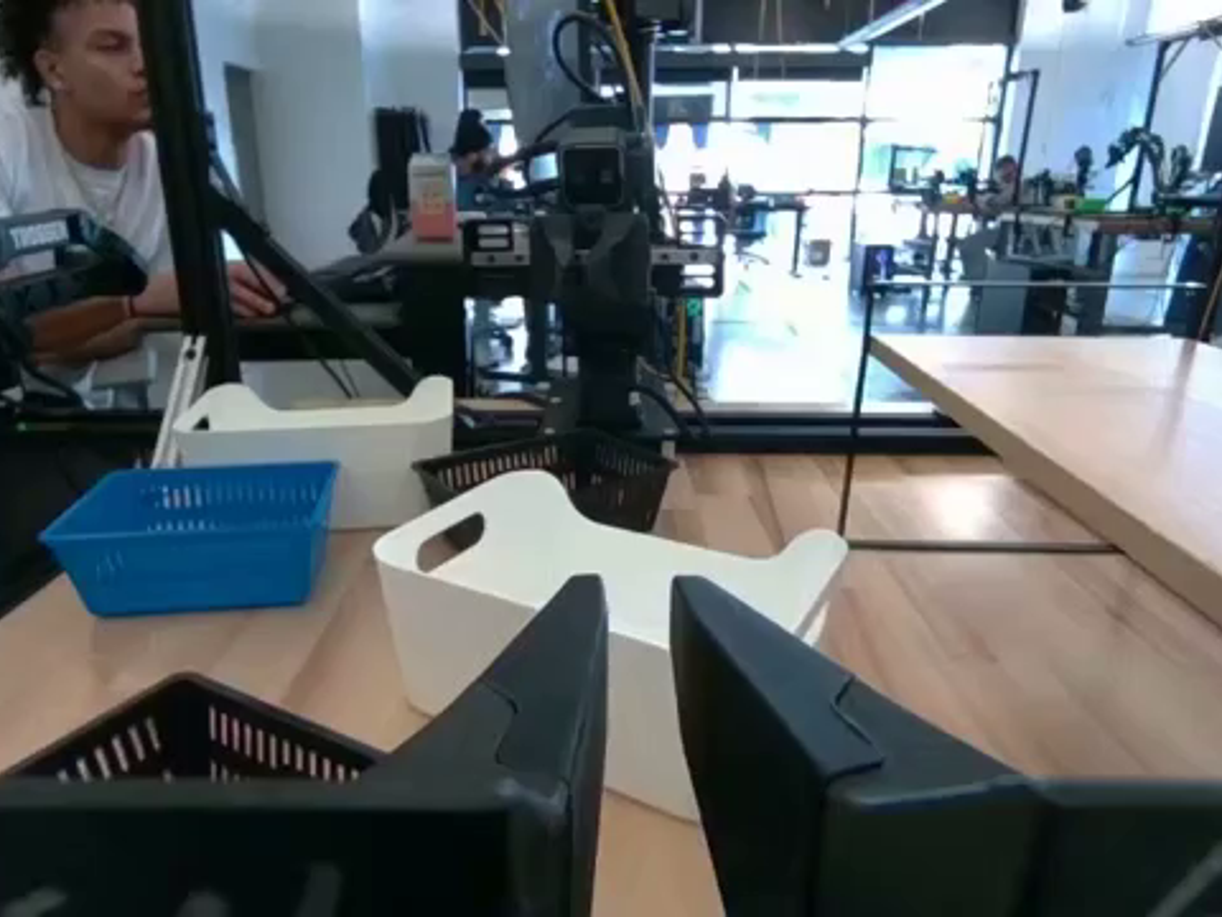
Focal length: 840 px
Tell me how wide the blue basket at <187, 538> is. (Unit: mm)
approx. 147 millimetres
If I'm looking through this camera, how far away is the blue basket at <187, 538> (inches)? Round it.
approx. 18 inches
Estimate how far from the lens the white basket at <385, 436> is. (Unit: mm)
approx. 576 millimetres
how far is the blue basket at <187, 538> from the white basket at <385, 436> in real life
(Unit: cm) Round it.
approx. 15 centimetres
